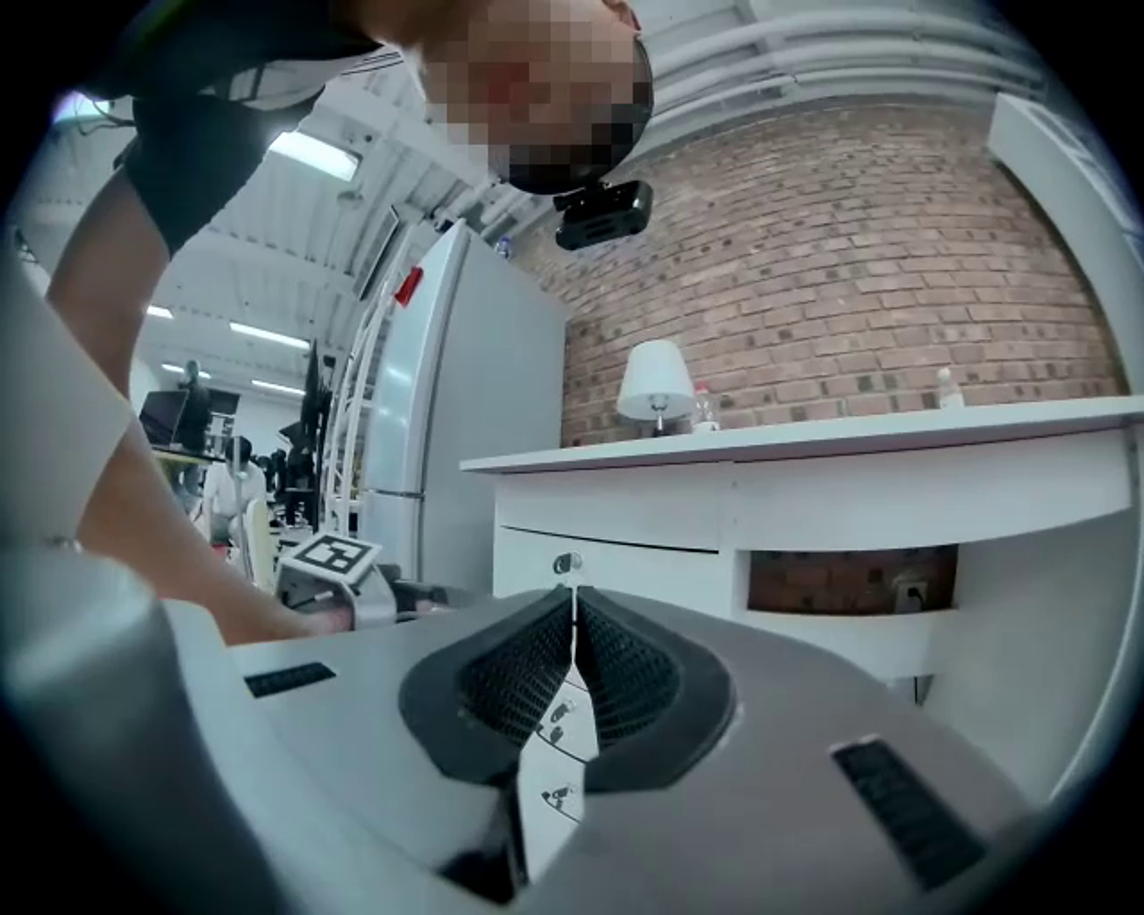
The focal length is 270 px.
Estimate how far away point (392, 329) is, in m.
0.825
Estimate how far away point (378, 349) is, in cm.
105.9
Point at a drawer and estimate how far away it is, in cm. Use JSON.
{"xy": [672, 576], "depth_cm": 23.4}
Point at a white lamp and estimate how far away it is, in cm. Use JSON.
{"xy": [656, 388], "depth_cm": 59.9}
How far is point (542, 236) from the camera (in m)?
1.397
